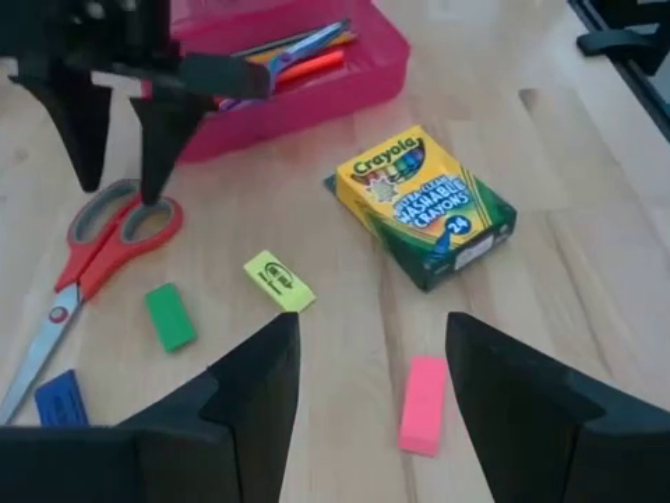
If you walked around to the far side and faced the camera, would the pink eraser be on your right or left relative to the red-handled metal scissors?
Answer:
Left
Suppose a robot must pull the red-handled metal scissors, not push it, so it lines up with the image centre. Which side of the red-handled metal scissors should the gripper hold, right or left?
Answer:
Right
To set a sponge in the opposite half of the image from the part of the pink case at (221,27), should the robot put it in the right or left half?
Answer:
Right
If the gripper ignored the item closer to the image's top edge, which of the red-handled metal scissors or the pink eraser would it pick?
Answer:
The pink eraser
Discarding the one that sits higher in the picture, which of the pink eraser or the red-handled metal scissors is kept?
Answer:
The pink eraser
